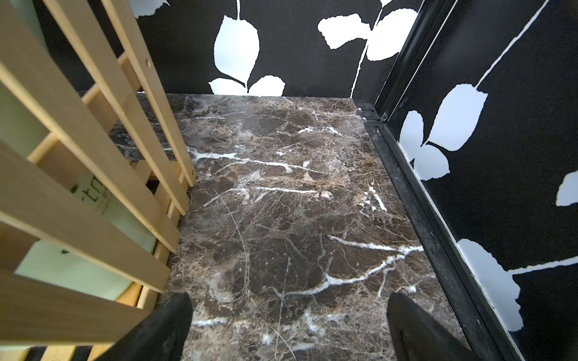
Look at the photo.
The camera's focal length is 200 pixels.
What depth would a depth sensor at the camera report for the point at (57,326), in centimeters?
Answer: 9.5cm
What's the camera depth reading for the point at (227,34), in centimeters?
Answer: 32.0cm
how far away is the point at (210,279) from the camera in this shot
Answer in centimeters.
Answer: 20.5cm
Please estimate how far the point at (57,326) lies from the point at (407,337). Answer in centimeters.
Answer: 15.6cm
Given 5cm, is the point at (407,337) nearer the camera than that? (Y/N)
Answer: N
Range to the point at (145,79), in centimeters?
Answer: 15.6cm
depth from camera for the point at (100,35)
Answer in centimeters.
Answer: 11.5cm
